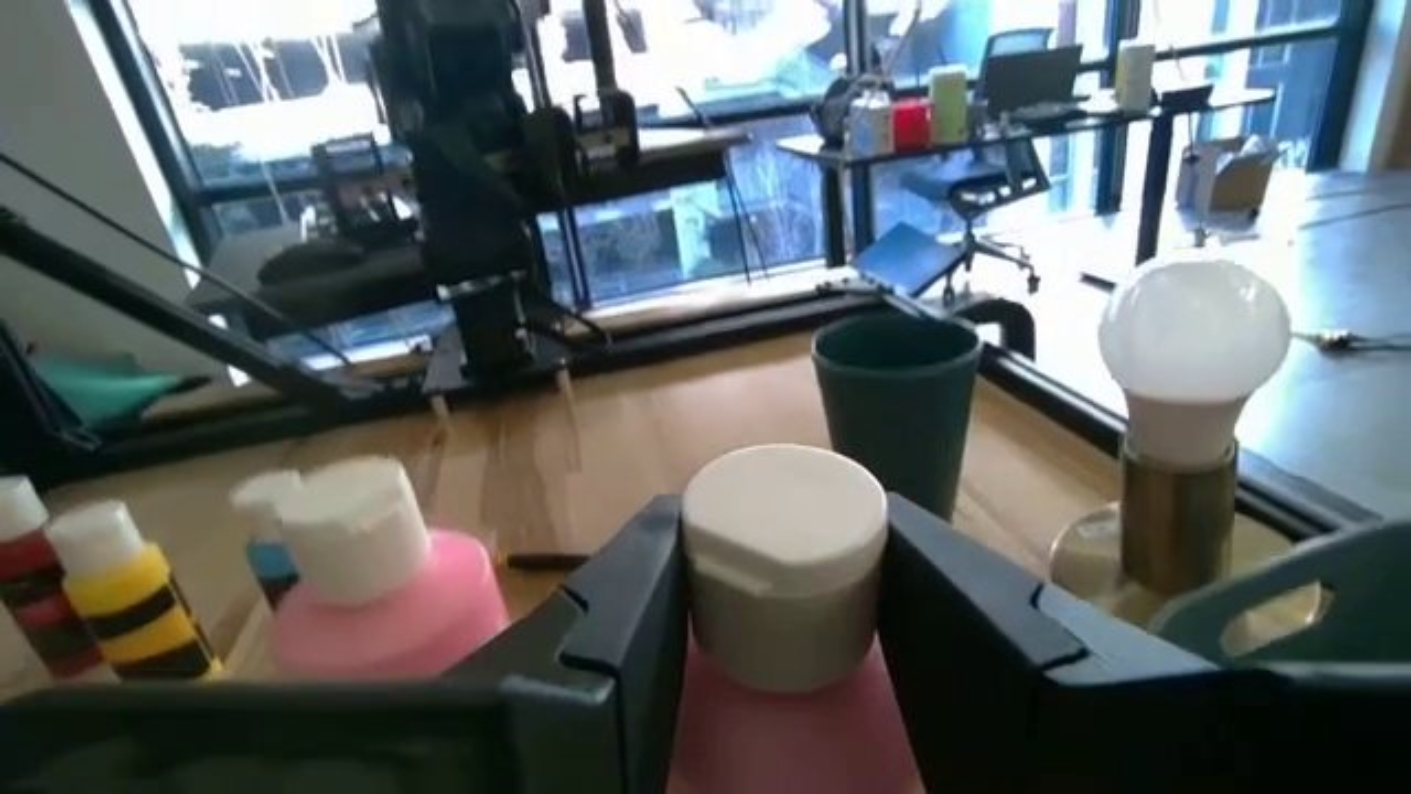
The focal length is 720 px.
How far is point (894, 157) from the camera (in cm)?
215.6
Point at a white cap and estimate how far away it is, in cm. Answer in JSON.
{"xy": [349, 519], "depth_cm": 14.5}
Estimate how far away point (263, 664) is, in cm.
34.6
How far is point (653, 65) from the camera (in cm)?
336.9
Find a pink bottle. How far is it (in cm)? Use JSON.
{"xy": [389, 609], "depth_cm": 15.2}
